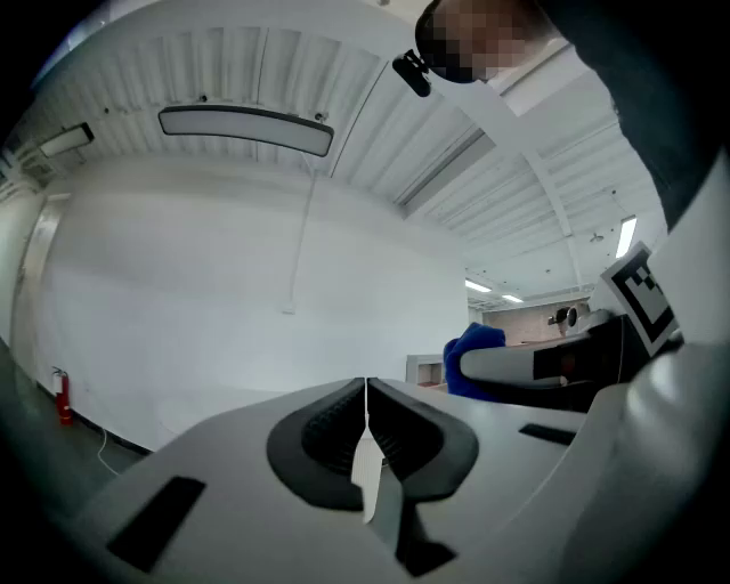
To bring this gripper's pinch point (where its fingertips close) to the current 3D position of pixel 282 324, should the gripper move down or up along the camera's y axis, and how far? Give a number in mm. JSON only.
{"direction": "down", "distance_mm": 144}

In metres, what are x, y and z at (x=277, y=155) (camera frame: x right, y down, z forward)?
(-0.793, -1.299, 1.248)

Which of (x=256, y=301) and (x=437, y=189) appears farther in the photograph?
(x=437, y=189)

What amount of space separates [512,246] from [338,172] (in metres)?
2.72

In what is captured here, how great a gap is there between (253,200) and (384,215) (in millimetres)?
1215

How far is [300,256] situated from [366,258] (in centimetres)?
54.6

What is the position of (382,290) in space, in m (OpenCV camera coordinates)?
(0.165, -0.039, 1.442)

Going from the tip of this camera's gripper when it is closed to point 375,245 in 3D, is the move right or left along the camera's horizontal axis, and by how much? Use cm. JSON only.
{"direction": "right", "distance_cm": 10.7}

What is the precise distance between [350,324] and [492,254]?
8.918 ft

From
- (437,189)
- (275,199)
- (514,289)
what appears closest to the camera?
(275,199)

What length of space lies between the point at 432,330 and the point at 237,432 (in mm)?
1720

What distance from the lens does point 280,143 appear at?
81.4 cm

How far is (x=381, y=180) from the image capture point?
5.039ft

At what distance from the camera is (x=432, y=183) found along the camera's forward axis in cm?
143.4

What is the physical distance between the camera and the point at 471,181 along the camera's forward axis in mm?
1331

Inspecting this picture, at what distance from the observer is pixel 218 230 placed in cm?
100.1

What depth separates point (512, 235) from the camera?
6.313 feet

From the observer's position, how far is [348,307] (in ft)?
4.23

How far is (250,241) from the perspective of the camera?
1091 mm

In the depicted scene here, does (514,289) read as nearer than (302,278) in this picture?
No

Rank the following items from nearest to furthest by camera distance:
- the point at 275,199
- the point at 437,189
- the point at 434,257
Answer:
the point at 275,199 → the point at 437,189 → the point at 434,257

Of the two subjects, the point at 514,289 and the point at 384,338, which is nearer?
the point at 384,338

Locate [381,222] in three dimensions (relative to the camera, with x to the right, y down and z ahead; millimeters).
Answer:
(182, -709, 1613)

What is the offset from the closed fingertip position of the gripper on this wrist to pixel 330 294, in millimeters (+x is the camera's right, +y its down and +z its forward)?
(-250, -54, 1145)

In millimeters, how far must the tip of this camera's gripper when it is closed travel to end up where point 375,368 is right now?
1277

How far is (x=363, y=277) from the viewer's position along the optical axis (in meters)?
1.40

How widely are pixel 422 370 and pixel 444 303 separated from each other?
73.0 cm
